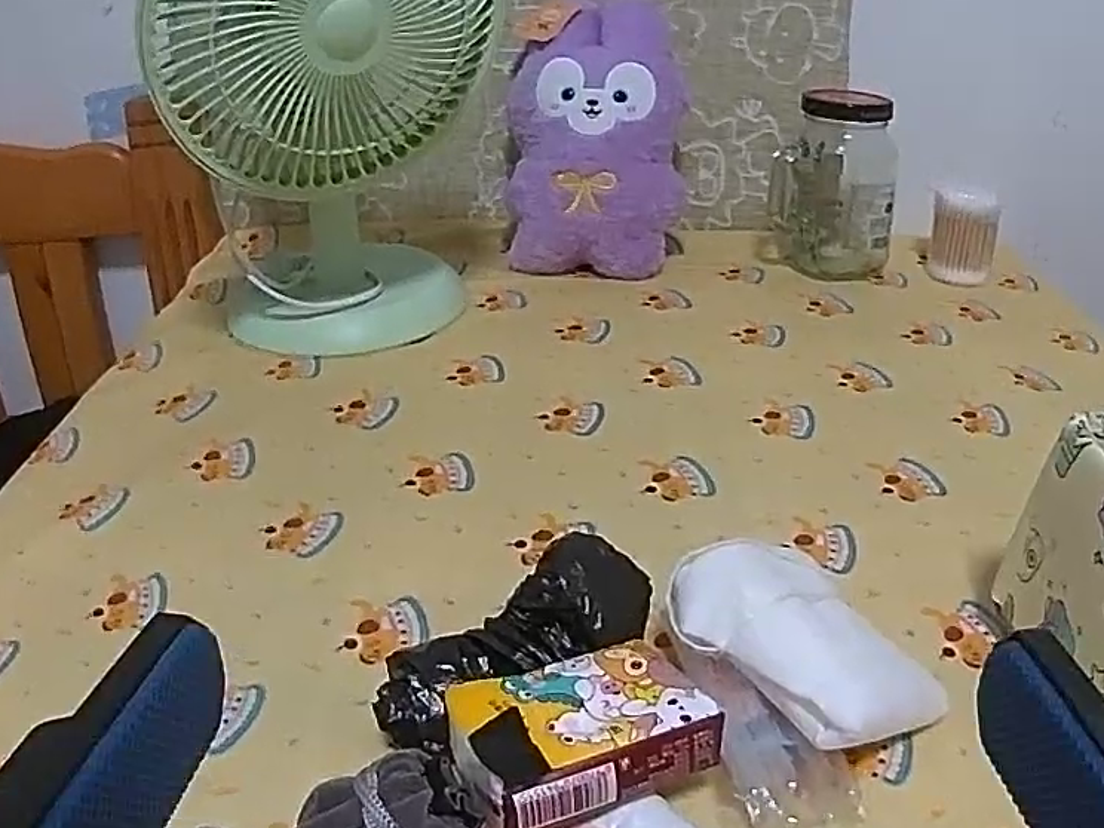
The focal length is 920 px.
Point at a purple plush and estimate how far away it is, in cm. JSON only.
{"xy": [595, 153], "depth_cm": 66.1}
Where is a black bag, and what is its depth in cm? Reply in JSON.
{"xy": [543, 607], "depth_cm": 30.4}
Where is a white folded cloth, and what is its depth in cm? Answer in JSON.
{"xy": [796, 659], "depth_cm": 27.0}
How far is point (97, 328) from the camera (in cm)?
78.6
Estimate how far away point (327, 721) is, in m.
0.297
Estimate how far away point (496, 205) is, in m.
0.782
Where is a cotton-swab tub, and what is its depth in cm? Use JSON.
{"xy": [965, 238], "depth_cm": 68.1}
